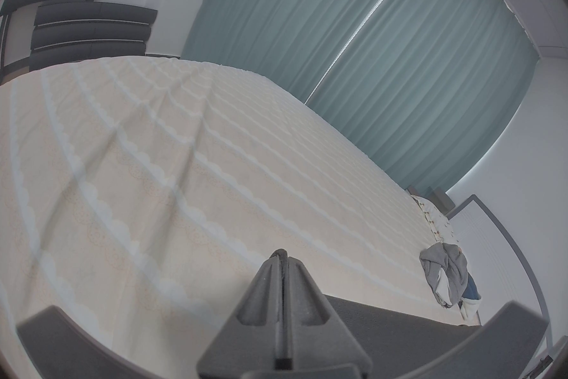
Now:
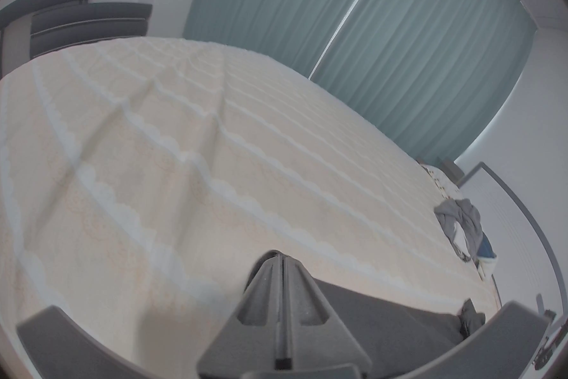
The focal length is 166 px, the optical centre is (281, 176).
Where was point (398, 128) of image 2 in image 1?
[392, 157]
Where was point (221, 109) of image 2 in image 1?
[186, 171]
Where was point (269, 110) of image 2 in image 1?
[246, 163]
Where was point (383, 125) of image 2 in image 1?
[377, 154]
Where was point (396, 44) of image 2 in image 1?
[396, 73]
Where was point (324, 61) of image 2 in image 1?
[322, 85]
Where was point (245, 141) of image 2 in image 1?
[207, 218]
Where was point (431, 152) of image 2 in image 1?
[423, 182]
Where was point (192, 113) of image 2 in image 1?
[152, 180]
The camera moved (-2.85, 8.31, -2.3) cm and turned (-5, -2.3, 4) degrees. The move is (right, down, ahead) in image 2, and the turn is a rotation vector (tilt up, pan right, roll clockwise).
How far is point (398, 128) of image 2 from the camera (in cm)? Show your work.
Same point in image 1: (392, 157)
Lens distortion: too large to triangulate
Depth by eye ~ 133.3 cm
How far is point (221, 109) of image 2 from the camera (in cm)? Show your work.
Same point in image 1: (186, 171)
Lens distortion: too large to triangulate
Depth by eye ~ 22.6 cm
